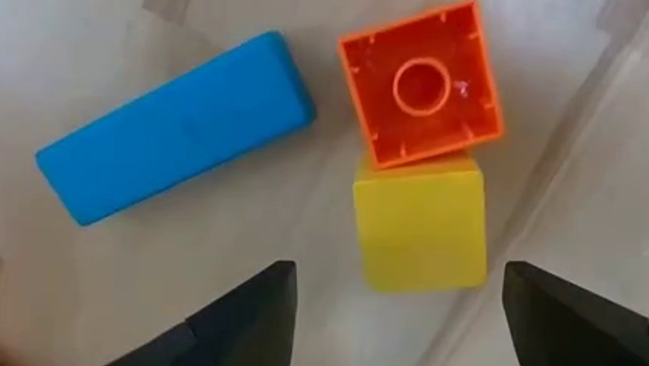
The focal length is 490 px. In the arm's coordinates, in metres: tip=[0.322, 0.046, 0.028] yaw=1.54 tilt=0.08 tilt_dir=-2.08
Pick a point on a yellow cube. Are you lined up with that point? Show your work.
Yellow cube: at (418, 200)
Spot straight below the gripper: (402, 264)
Error right in the picture ≈ 0.003 m
Error up in the picture ≈ 0.017 m
Picture right, in the arm's axes = (cos(yaw), sin(yaw)) = (cos(1.54), sin(1.54)) = (0.031, 1.000)
Picture up, in the arm's axes = (-sin(yaw), cos(yaw)) = (-1.000, 0.031)
Move = error right × picture right + error up × picture up = 0.003 × (0.031, 1.000) + 0.017 × (-1.000, 0.031) = (-0.017, 0.004) m
Target = tip + move = (0.322, 0.046) + (-0.017, 0.004) = (0.305, 0.050) m
Length of the move = √((-0.017)² + 0.004²) = 0.017 m
Lined up (within 0.02 m)? 0.017 < 0.02, so yes
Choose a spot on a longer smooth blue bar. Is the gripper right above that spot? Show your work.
Longer smooth blue bar: at (236, 102)
Spot straight below the gripper: (402, 264)
Error right in the picture ≈ -0.043 m
Error up in the picture ≈ 0.037 m
Picture right, in the arm's axes = (cos(yaw), sin(yaw)) = (cos(1.54), sin(1.54)) = (0.031, 1.000)
Picture up, in the arm's axes = (-sin(yaw), cos(yaw)) = (-1.000, 0.031)
Move = error right × picture right + error up × picture up = -0.043 × (0.031, 1.000) + 0.037 × (-1.000, 0.031) = (-0.038, -0.042) m
Target = tip + move = (0.322, 0.046) + (-0.038, -0.042) = (0.284, 0.004) m
Length of the move = √((-0.038)² + (-0.042)²) = 0.057 m
Lined up (within 0.02 m)? 0.057 ≥ 0.02, so no
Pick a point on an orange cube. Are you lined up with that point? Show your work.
Orange cube: at (415, 60)
Spot straight below the gripper: (402, 264)
Error right in the picture ≈ 0.002 m
Error up in the picture ≈ 0.047 m
Picture right, in the arm's axes = (cos(yaw), sin(yaw)) = (cos(1.54), sin(1.54)) = (0.031, 1.000)
Picture up, in the arm's axes = (-sin(yaw), cos(yaw)) = (-1.000, 0.031)
Move = error right × picture right + error up × picture up = 0.002 × (0.031, 1.000) + 0.047 × (-1.000, 0.031) = (-0.047, 0.003) m
Target = tip + move = (0.322, 0.046) + (-0.047, 0.003) = (0.275, 0.049) m
Length of the move = √((-0.047)² + 0.003²) = 0.047 m
Lined up (within 0.02 m)? 0.047 ≥ 0.02, so no
